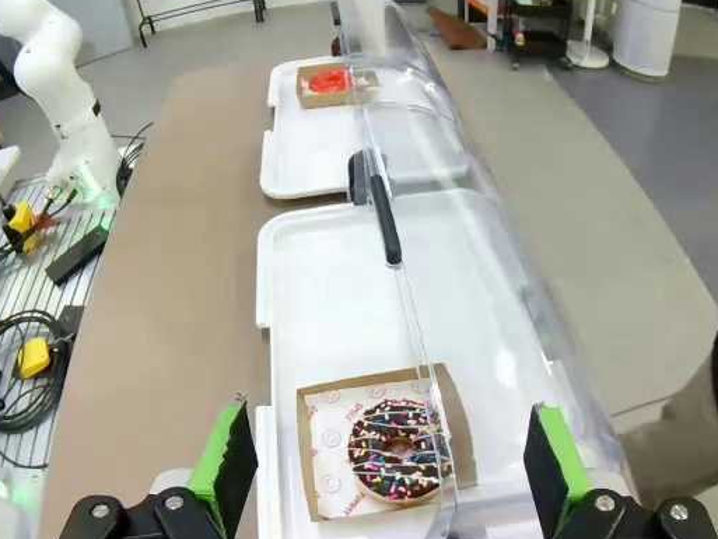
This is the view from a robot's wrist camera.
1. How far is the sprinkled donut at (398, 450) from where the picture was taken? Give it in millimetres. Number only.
412
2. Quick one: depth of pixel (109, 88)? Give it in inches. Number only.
118.2
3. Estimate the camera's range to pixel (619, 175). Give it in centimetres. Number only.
205.4
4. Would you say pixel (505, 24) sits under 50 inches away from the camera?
No.
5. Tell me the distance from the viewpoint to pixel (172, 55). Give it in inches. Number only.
127.8
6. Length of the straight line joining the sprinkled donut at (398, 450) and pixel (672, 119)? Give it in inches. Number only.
109.9
